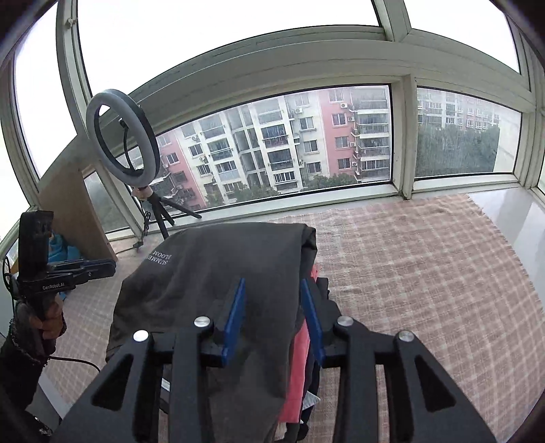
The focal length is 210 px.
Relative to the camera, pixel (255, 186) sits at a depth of 23.4 in.
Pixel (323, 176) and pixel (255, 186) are 7.8 in apart.
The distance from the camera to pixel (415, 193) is 19.0 in.
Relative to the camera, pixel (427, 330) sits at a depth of 9.2 in.
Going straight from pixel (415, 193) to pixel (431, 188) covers 2.4 in.
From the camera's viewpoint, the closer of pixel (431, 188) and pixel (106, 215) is pixel (431, 188).
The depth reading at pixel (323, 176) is 22.1 in.
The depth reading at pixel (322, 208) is 20.7 in.
